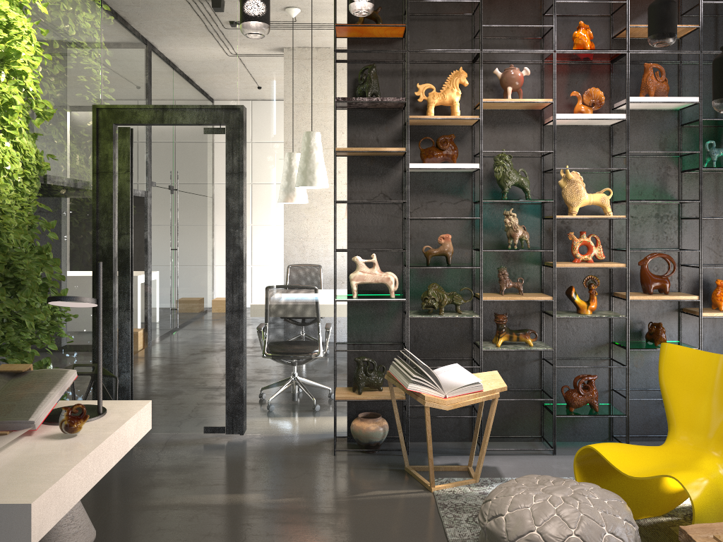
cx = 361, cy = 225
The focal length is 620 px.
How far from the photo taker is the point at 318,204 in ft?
14.9

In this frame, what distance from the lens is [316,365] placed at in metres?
4.55

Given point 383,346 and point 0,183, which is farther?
point 383,346

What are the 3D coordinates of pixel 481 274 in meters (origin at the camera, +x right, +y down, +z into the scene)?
(0.81, 0.33, 4.22)

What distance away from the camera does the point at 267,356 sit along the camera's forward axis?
4.54 metres

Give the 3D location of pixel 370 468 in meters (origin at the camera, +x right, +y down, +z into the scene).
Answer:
(0.06, 1.56, 4.01)

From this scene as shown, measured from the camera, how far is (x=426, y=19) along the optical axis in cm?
449

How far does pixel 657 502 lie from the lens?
3.37 metres

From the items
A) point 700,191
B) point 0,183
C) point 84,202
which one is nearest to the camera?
point 0,183

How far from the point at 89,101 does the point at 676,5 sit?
12.5ft

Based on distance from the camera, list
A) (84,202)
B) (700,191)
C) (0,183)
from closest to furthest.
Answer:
1. (0,183)
2. (700,191)
3. (84,202)

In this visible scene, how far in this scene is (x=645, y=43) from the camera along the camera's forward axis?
4.51 meters

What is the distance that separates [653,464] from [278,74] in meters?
3.40

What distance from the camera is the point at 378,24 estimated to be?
4222mm

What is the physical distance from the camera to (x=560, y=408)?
439cm

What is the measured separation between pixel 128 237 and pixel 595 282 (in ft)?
10.9

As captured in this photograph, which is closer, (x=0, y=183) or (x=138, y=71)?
(x=0, y=183)

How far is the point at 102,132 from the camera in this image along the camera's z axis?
4.52 meters

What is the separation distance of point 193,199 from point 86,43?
1.37 meters

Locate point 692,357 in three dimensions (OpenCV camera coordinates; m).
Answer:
(1.81, 0.72, 3.42)

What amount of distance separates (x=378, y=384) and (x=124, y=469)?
1.73m

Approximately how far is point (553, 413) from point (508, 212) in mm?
1401

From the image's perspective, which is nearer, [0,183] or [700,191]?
[0,183]
